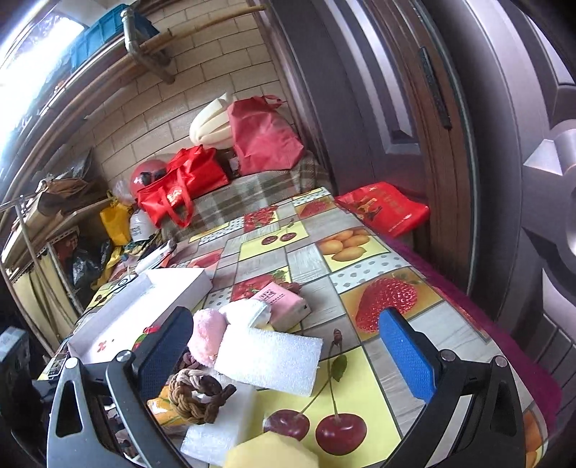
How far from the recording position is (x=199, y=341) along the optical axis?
20.5cm

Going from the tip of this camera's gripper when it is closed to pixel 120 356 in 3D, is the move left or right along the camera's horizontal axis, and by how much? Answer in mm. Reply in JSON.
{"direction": "left", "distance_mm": 64}

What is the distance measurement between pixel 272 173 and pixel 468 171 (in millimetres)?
658

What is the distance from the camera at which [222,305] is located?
1.110 ft

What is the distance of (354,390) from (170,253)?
60.4 centimetres

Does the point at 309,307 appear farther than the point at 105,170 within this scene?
No

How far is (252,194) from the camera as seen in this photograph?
2.732ft

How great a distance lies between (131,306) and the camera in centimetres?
41.9

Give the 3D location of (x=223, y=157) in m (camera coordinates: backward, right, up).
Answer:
(-0.932, -0.286, 0.394)

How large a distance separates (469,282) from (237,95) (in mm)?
1243

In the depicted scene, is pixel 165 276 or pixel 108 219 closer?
pixel 165 276

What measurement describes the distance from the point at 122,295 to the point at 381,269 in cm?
55.5

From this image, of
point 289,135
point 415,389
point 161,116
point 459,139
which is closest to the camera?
point 415,389

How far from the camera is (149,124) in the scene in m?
0.954

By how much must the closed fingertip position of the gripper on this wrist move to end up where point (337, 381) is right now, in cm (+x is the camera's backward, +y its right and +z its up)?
(-3.9, 4.5, -8.6)

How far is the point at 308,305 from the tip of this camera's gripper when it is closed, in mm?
140

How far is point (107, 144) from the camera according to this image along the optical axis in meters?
0.935

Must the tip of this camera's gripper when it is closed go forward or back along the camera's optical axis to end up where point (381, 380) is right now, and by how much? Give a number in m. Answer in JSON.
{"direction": "forward", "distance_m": 0.022}

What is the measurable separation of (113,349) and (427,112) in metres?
0.692

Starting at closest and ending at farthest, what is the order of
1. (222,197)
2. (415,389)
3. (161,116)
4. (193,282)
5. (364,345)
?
(415,389) → (364,345) → (193,282) → (222,197) → (161,116)

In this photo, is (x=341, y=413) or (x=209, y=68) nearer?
(x=341, y=413)

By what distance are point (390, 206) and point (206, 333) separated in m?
0.657

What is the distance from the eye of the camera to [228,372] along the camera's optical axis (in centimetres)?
17.1

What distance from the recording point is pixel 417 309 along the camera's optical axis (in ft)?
0.642

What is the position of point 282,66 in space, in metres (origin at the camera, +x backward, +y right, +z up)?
(-0.761, -0.017, 0.796)

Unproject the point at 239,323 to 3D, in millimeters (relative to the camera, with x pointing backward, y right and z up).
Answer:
(-228, -50, -86)

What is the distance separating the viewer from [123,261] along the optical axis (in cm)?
88.5
